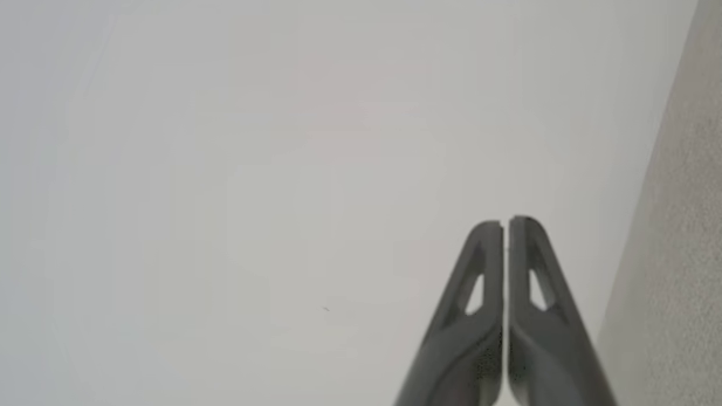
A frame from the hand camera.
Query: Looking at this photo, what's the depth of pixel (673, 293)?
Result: approx. 33.3 cm
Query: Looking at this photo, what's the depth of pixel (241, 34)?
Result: approx. 55.0 cm
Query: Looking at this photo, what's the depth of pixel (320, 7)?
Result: approx. 52.7 cm
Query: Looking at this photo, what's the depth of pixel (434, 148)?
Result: approx. 58.2 cm
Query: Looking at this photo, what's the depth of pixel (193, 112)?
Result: approx. 59.6 cm
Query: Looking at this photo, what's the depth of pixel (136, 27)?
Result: approx. 56.0 cm
